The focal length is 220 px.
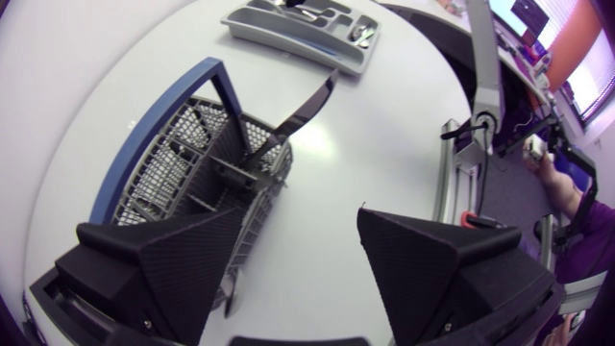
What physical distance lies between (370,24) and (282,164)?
54.9 centimetres

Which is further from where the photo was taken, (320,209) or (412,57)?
(412,57)

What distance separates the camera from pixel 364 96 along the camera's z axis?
1.401ft

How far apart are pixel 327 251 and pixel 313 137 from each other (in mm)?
189

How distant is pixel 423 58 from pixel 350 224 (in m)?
0.534

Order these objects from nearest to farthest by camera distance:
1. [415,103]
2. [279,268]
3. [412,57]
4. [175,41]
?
[279,268], [415,103], [175,41], [412,57]

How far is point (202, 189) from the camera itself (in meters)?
0.245

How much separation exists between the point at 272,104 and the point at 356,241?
28.1 centimetres

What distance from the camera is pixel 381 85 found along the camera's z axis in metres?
0.448

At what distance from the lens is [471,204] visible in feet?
0.993

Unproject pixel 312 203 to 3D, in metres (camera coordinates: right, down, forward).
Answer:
(0.022, 0.071, 0.328)

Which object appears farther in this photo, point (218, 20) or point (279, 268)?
point (218, 20)

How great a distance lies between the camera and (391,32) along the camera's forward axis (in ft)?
1.846

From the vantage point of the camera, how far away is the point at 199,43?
18.41 inches

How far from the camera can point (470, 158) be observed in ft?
1.053

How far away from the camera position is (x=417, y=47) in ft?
1.786

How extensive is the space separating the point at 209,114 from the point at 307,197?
0.188 meters

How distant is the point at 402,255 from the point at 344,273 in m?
0.266

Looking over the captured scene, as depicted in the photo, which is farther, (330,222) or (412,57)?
(412,57)

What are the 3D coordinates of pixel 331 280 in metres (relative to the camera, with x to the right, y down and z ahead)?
(0.048, 0.181, 0.281)

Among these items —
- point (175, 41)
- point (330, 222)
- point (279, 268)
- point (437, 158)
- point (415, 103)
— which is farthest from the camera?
point (175, 41)

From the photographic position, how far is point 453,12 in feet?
2.628

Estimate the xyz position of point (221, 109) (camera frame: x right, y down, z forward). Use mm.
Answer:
(-93, -58, 248)
